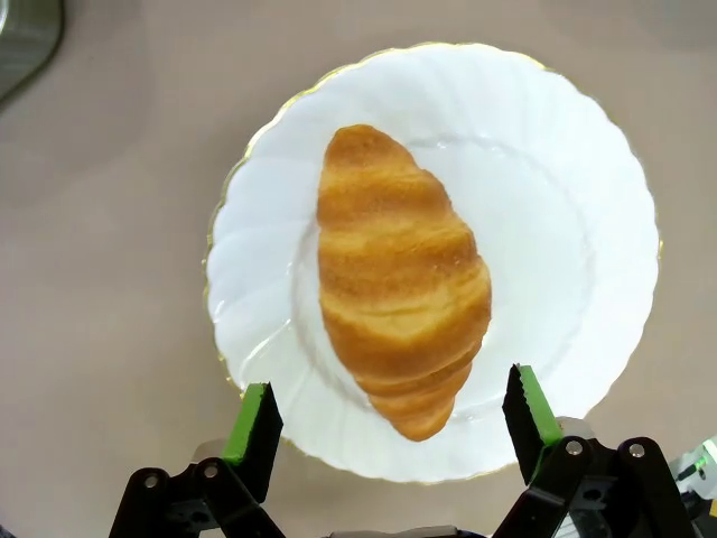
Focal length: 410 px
The golden-brown croissant is approximately 67mm in width.
Between the golden-brown croissant and the round white plate, the one lying at greater depth is the round white plate.
